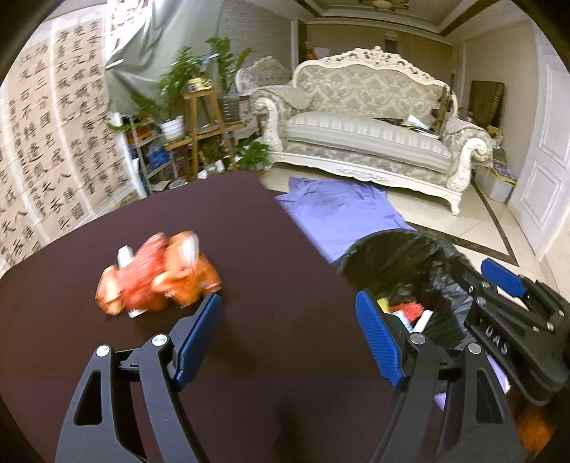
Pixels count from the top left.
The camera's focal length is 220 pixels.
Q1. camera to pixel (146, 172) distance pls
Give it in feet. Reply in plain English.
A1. The depth is 4.0 feet.

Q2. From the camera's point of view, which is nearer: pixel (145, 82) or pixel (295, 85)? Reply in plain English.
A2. Pixel (145, 82) is nearer the lens.

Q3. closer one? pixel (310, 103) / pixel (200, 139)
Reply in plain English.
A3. Pixel (200, 139) is closer to the camera.

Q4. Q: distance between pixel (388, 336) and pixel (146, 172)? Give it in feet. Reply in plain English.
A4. Best guess: 5.2 feet.

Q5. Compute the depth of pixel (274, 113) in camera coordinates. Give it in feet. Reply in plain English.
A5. Depth: 4.7 feet.

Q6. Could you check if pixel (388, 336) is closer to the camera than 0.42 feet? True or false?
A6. true

